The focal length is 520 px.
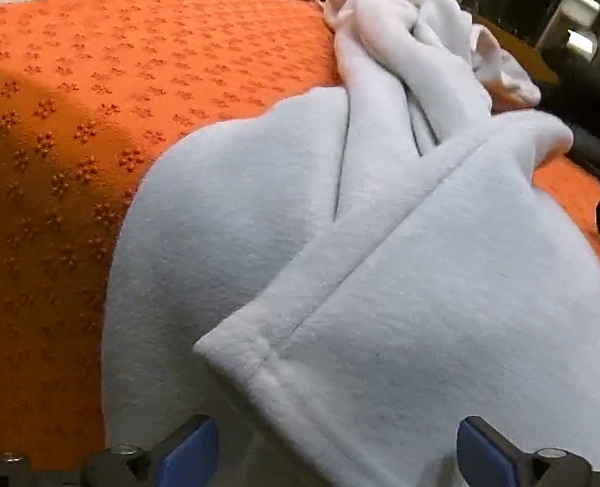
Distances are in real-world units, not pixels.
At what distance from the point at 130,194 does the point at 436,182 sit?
0.13 m

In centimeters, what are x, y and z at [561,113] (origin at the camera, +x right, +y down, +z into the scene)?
(38.2, -20.3, 69.6)

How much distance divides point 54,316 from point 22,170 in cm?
7.8

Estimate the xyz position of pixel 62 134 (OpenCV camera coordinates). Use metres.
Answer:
(-0.115, -0.055, 0.232)

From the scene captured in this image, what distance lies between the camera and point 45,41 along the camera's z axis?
11.35 inches

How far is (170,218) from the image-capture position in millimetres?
205

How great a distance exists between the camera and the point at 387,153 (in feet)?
0.80

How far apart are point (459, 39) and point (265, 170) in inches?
16.44

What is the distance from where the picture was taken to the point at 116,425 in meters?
0.21

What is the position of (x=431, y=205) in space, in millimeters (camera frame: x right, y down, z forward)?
(50, -15, 196)

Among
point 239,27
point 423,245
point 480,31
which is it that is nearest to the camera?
point 423,245

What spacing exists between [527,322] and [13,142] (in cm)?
24.7

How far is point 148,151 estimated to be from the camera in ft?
0.75

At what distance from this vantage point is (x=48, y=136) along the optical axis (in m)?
0.23

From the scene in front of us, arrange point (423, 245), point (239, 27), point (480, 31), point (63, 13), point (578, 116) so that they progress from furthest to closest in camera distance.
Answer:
point (578, 116) → point (480, 31) → point (239, 27) → point (63, 13) → point (423, 245)

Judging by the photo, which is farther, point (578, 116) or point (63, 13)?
point (578, 116)

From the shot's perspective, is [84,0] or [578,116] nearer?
[84,0]

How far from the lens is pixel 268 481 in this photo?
17.4 centimetres

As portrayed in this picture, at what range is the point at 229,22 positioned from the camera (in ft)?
1.52

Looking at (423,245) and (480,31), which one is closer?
(423,245)

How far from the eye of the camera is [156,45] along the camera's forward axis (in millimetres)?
341

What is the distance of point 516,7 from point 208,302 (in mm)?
5813

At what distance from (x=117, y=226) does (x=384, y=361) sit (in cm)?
13.2
